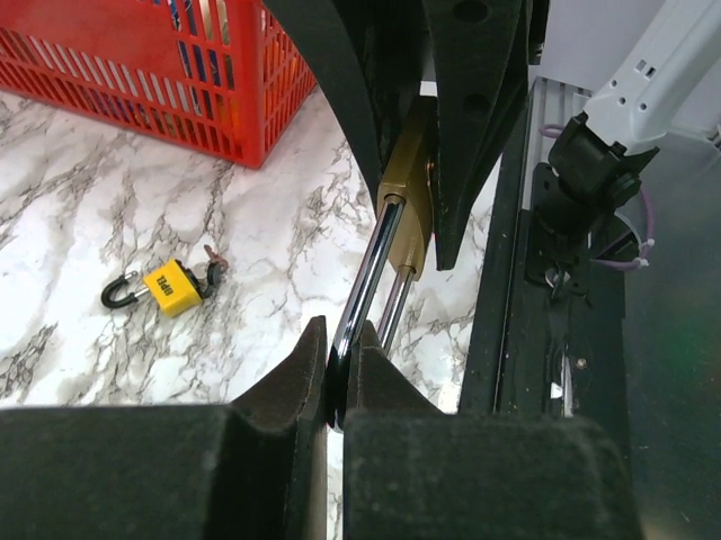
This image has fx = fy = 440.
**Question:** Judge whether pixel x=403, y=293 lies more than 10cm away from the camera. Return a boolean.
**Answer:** true

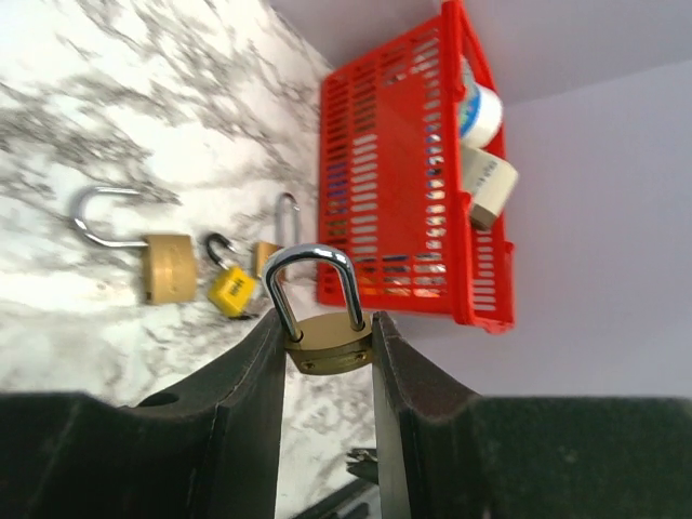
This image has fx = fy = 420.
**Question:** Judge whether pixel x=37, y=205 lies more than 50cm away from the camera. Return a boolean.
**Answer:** false

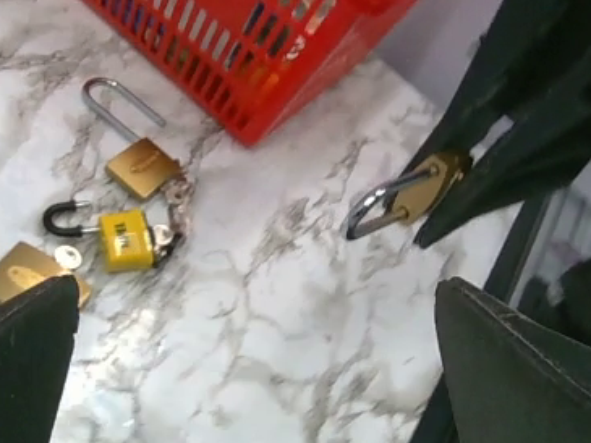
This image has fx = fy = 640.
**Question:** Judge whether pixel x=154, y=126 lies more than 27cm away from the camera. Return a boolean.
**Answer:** true

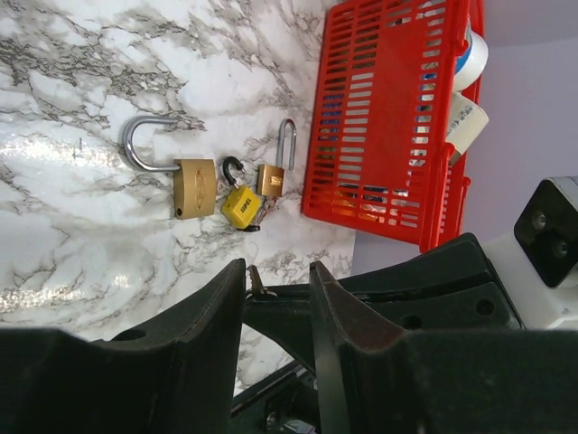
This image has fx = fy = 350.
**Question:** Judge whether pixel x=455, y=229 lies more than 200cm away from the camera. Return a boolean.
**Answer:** false

